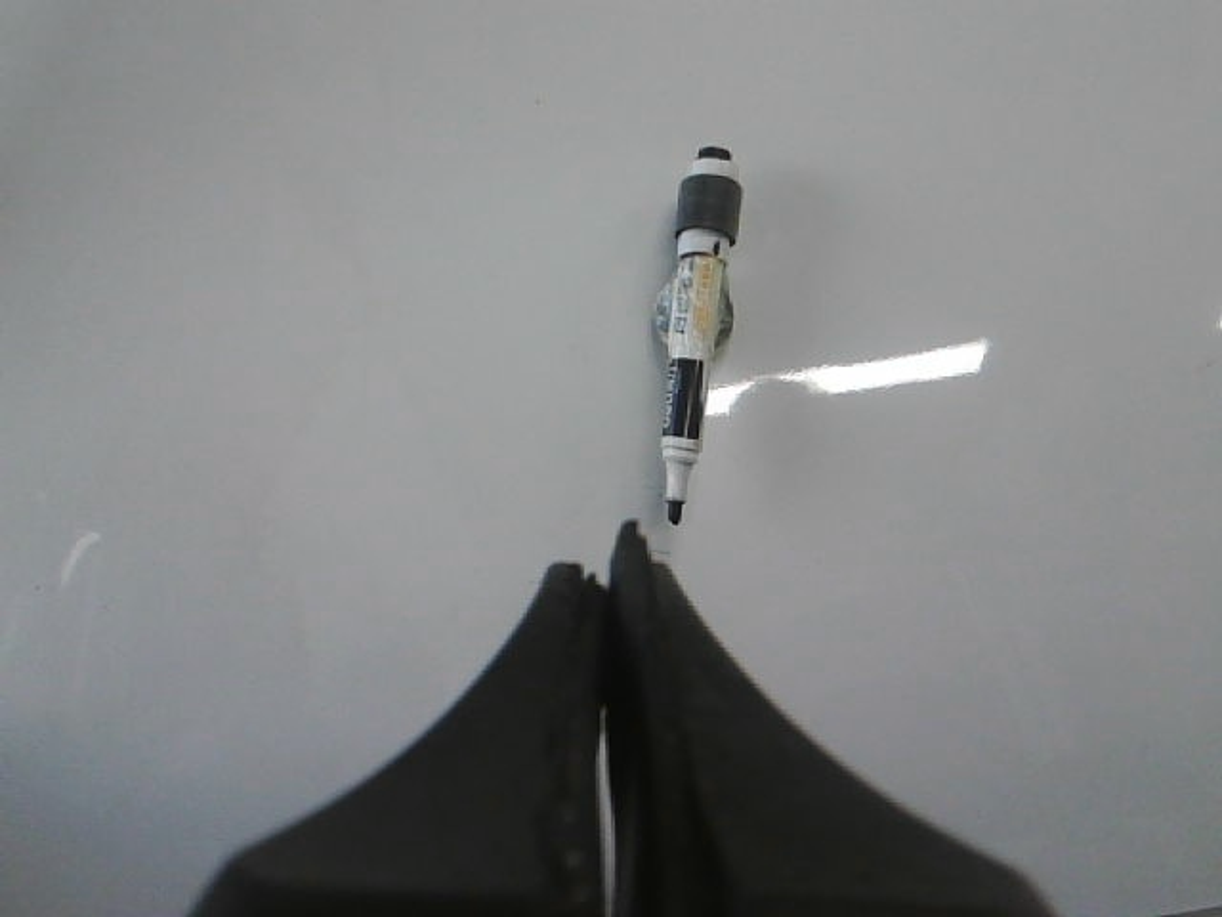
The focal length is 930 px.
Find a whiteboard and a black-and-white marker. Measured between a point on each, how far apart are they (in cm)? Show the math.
Whiteboard: at (289, 287), depth ≈ 36.8 cm
Black-and-white marker: at (692, 325), depth ≈ 33.7 cm
Offset across the image ≈ 15.6 cm
Depth offset = 36.8 − 33.7 = 3.1 cm
Total distance = √(offset across the image² + depth offset²) = √(15.6² + 3.1²) = 15.9 cm
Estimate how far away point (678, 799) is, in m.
0.074
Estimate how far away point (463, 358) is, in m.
0.364
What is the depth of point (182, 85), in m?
0.379
